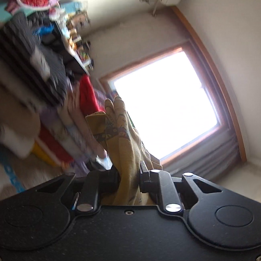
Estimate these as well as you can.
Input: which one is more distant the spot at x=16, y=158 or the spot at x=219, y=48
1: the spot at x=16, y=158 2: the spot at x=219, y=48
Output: 2
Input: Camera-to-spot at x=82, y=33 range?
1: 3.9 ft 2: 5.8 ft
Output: 2
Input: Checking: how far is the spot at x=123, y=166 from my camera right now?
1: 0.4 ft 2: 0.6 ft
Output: 1
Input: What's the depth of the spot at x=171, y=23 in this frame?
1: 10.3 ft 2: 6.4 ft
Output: 2
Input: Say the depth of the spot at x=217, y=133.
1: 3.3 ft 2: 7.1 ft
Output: 2
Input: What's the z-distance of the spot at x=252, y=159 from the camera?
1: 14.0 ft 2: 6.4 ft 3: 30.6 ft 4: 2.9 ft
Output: 2
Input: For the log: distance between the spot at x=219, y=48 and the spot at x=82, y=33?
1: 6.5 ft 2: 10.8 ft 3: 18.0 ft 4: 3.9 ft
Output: 1
